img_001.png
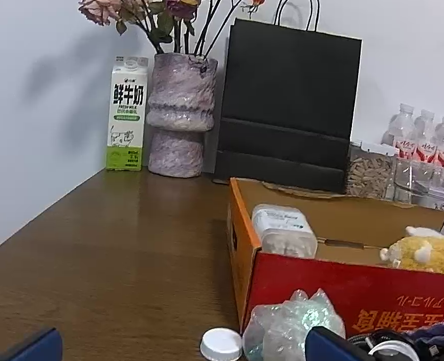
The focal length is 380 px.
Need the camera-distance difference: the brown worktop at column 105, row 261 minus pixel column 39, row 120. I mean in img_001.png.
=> -48 centimeters.
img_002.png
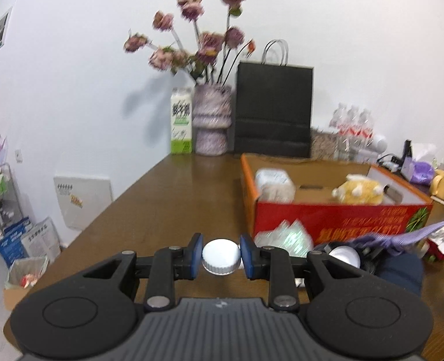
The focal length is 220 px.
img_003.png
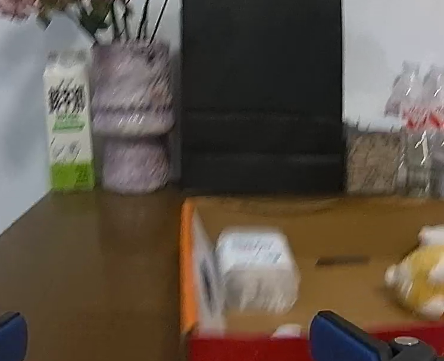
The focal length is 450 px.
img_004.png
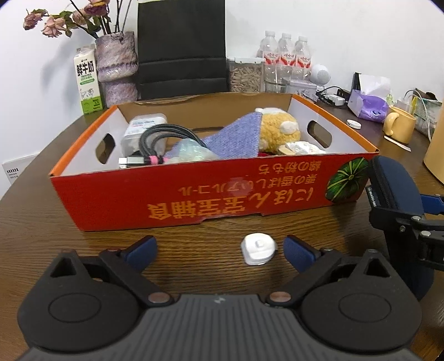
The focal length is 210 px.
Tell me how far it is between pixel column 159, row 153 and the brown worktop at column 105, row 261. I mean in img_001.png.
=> 41 centimeters.
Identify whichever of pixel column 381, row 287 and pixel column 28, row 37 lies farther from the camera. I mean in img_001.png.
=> Pixel column 28, row 37.
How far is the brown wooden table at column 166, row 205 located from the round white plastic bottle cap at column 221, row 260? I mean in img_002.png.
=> 27 centimeters.
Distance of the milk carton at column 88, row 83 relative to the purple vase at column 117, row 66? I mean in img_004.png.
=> 13 centimeters.
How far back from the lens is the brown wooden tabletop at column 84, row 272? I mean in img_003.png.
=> 43 centimeters.
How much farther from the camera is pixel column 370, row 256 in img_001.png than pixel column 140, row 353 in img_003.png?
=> 16 centimeters.
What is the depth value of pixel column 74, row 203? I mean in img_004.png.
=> 15 centimeters.
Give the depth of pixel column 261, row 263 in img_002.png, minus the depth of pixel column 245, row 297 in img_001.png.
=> -16 centimeters.
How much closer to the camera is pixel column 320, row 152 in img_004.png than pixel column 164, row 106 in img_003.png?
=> 43 centimeters.
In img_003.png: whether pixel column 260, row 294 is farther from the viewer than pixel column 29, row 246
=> No.
